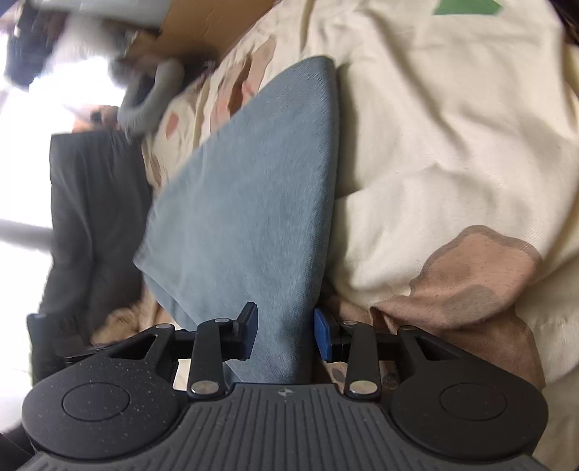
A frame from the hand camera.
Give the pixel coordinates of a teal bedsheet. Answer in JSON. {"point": null}
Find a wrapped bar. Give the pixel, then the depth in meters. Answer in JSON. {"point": null, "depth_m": null}
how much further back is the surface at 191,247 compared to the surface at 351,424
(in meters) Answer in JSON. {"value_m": 0.318}
